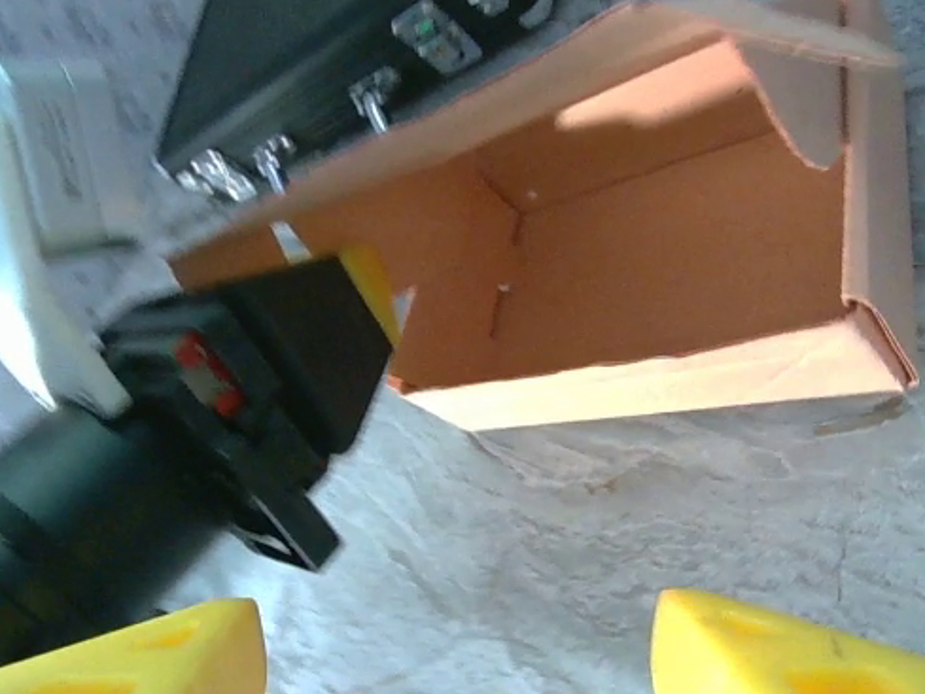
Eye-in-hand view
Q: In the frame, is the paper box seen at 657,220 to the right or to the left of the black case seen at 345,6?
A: right
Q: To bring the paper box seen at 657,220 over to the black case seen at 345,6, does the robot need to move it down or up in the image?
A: up
